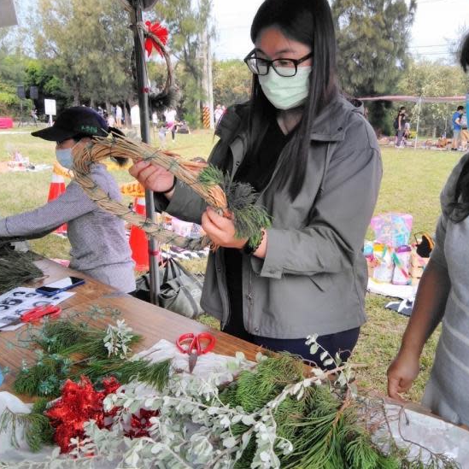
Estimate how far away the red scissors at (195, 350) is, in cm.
131.3
